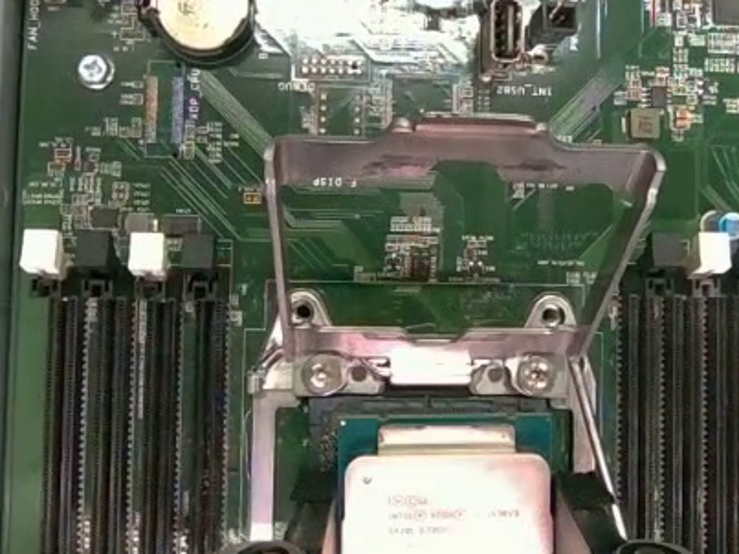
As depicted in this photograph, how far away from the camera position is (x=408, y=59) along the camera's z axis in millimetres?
164

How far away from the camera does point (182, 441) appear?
0.534 ft

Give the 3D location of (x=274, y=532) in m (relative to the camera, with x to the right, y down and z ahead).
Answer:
(-0.021, 0.056, 0.164)

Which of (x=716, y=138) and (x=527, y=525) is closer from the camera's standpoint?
(x=527, y=525)

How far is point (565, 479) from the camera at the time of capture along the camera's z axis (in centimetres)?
14.3

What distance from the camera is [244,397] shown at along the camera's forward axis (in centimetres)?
16.3

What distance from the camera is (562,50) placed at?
164 millimetres

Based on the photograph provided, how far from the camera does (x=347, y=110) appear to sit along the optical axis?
6.44 inches

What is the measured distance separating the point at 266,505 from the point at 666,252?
0.333 feet

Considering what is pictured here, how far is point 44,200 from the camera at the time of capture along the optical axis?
0.534ft

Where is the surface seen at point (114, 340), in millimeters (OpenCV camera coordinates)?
(-55, 13, 161)

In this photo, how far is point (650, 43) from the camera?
16.5 centimetres

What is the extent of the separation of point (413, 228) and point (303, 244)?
25 millimetres

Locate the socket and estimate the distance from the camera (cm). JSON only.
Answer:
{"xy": [408, 371], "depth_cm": 15.9}

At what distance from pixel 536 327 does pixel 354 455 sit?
50 mm

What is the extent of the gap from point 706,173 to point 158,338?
0.429 feet
